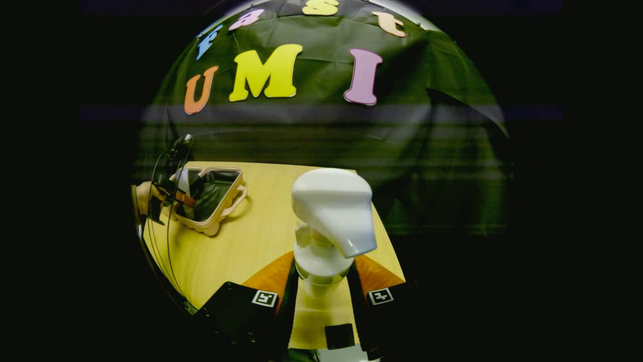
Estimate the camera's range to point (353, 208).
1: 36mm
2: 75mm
2
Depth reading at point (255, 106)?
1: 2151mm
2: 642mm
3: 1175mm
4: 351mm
2
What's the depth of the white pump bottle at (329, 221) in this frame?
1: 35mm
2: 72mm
2
